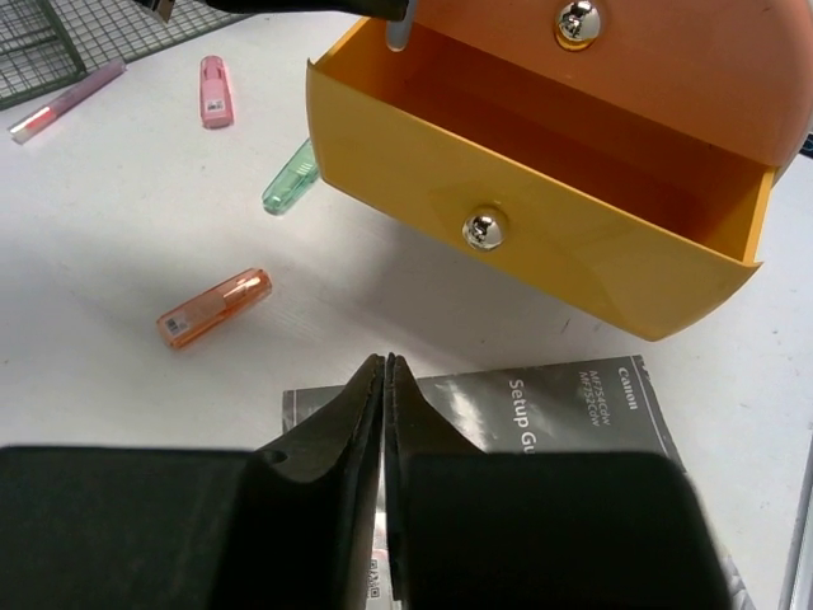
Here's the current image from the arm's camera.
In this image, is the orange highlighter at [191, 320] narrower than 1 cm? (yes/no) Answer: no
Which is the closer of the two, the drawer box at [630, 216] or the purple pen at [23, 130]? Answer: the drawer box
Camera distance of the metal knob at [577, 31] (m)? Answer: 0.206 m
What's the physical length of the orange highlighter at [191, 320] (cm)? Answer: 8.5 cm
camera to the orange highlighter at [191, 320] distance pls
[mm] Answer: 351 mm
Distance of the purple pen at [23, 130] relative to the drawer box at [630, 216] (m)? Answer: 0.491 m
